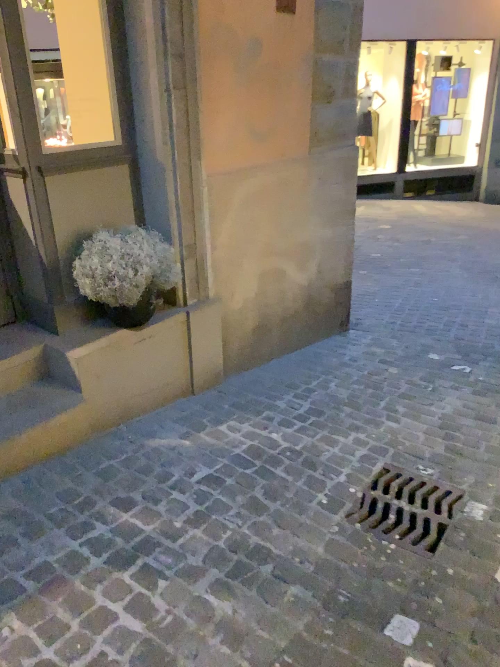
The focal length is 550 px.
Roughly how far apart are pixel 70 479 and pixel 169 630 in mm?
839

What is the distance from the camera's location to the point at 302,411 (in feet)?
9.74

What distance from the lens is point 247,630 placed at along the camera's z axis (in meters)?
1.64

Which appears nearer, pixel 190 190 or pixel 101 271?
pixel 101 271

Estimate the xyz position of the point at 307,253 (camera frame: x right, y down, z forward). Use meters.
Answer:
(0.39, -0.49, 3.64)

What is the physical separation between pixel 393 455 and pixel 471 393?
953 millimetres

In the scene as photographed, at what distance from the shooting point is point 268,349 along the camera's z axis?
3.56 m

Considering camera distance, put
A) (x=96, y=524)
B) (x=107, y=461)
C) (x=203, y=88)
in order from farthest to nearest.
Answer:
(x=203, y=88), (x=107, y=461), (x=96, y=524)

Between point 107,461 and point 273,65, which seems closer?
point 107,461

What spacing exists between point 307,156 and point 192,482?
2.10 metres

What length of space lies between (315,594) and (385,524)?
0.52m

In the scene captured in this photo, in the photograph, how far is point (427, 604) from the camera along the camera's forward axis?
5.85ft

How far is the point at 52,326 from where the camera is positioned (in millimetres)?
2641

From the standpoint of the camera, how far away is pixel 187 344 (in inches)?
115

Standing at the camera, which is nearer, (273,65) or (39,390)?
(39,390)

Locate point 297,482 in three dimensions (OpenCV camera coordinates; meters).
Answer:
(0.21, 0.67, 2.37)

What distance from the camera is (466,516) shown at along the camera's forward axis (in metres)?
2.23

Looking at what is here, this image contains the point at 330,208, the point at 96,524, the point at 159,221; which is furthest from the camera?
the point at 330,208

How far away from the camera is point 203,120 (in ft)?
8.73

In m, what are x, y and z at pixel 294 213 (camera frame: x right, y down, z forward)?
(0.28, -0.70, 3.42)

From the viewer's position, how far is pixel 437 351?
156 inches

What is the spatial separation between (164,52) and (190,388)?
1.66 meters

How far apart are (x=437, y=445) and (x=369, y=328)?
1.76 metres
